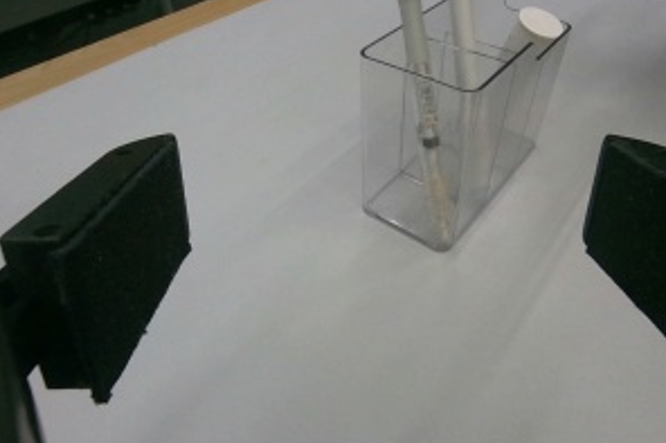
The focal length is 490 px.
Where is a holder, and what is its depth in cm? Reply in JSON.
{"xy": [439, 172], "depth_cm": 23.5}
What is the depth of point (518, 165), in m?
0.309
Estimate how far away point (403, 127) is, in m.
0.232
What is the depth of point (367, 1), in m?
0.541
